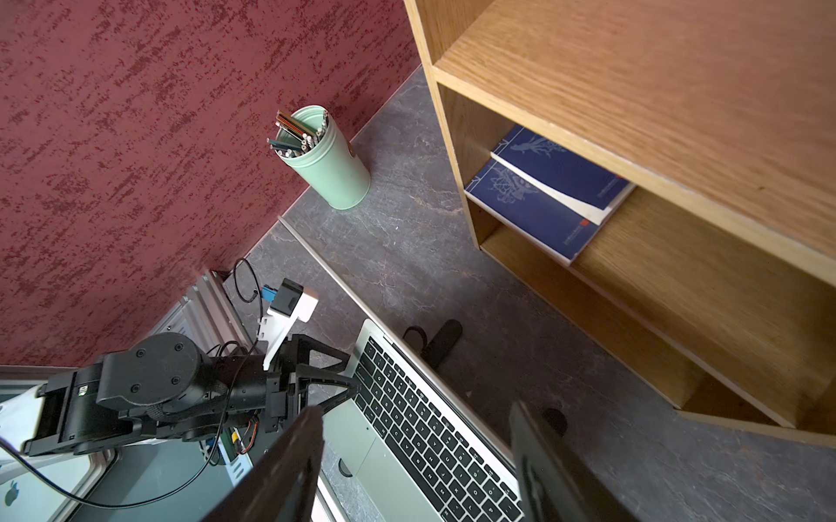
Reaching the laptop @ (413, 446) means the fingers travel 0.1 cm left, 25.8 cm down and 15.5 cm forward.
